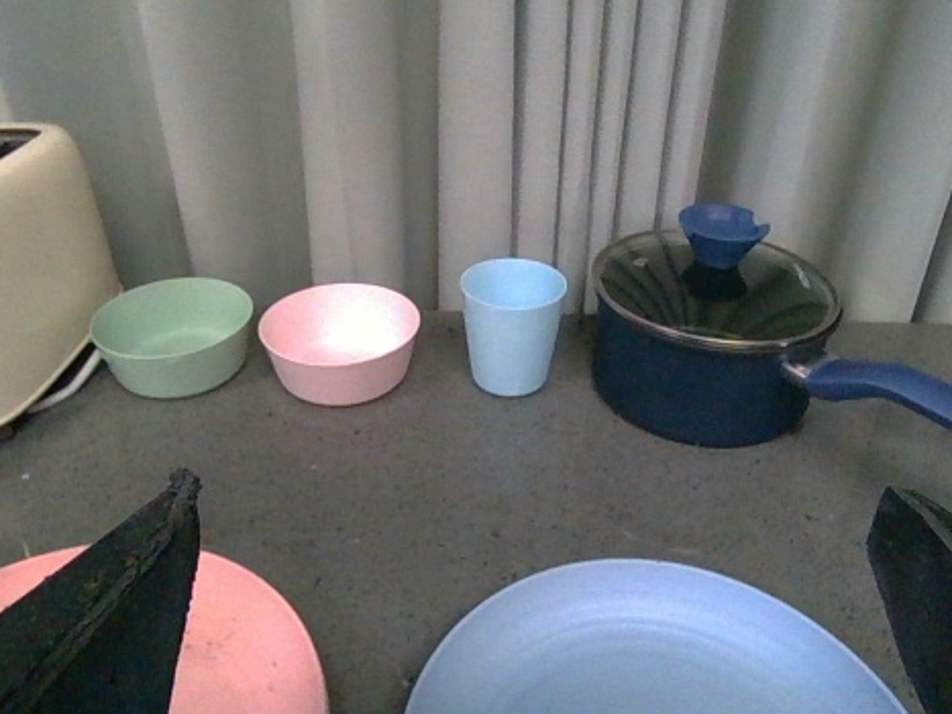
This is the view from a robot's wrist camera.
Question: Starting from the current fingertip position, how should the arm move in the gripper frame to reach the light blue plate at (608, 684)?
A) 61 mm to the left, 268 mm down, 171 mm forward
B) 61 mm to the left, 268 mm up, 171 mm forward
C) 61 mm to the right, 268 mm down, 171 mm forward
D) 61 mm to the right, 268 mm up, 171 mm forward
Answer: C

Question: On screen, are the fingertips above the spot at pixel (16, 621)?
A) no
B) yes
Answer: B

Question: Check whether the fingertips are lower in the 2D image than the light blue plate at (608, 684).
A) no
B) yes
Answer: A

